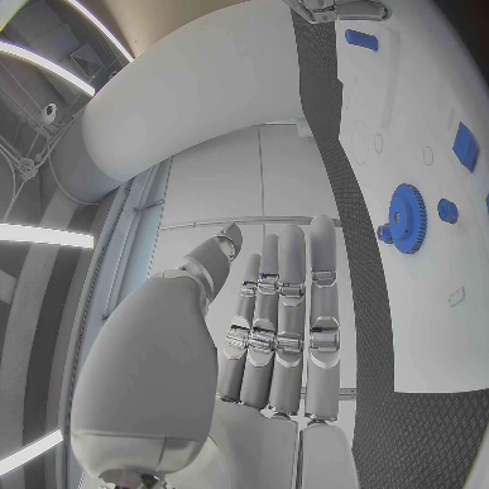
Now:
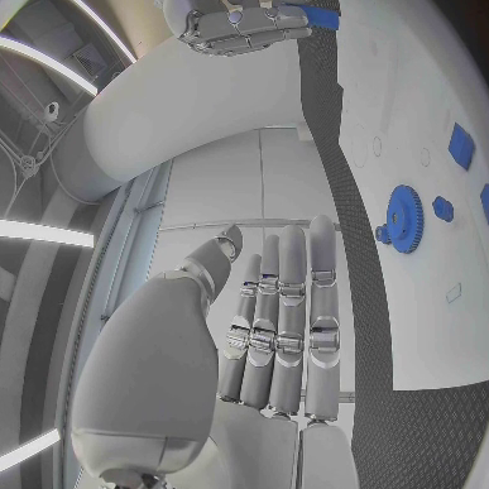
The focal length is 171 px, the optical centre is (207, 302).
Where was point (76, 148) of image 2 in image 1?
[74, 149]
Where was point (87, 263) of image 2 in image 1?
[87, 264]
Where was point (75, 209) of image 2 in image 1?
[74, 210]
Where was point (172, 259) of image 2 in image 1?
[171, 258]
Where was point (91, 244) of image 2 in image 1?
[91, 245]
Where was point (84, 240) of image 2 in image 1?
[83, 241]
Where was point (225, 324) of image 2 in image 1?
[225, 323]
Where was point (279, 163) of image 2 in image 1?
[279, 160]
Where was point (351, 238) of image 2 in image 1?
[352, 236]
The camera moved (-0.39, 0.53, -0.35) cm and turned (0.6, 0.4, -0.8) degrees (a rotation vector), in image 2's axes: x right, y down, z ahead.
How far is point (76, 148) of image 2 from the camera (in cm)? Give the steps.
Same point in image 1: (74, 149)
Lens distortion: too large to triangulate
Estimated depth ≈ 107.4 cm
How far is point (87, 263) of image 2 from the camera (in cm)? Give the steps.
Same point in image 1: (87, 264)
Lens distortion: too large to triangulate
Estimated depth ≈ 159.4 cm
